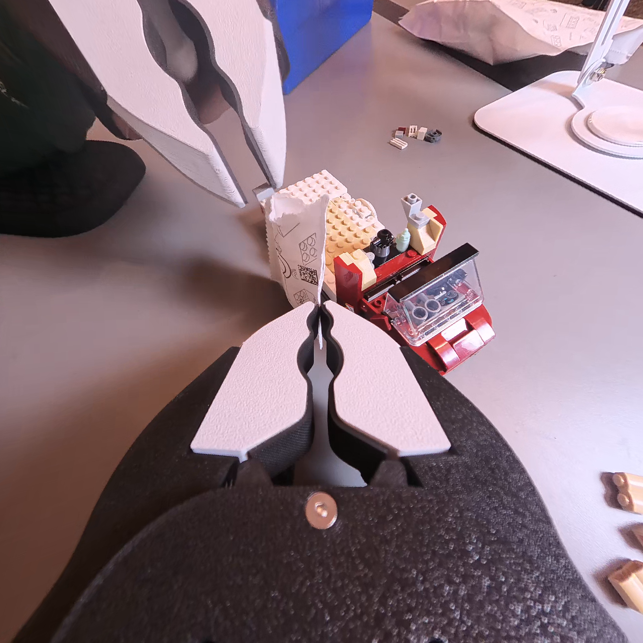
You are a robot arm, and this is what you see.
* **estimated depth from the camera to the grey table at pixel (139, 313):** 20.0 cm
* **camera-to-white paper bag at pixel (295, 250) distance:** 12.8 cm
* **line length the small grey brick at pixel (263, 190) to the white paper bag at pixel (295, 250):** 3.2 cm
